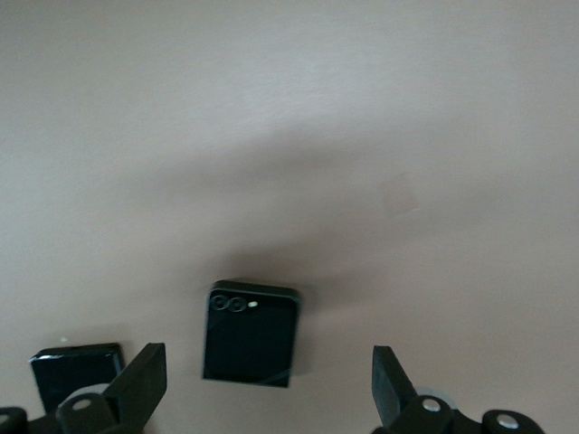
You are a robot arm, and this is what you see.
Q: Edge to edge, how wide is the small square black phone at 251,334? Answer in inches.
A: about 2.8 inches
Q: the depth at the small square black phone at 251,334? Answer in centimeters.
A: about 27.1 centimeters
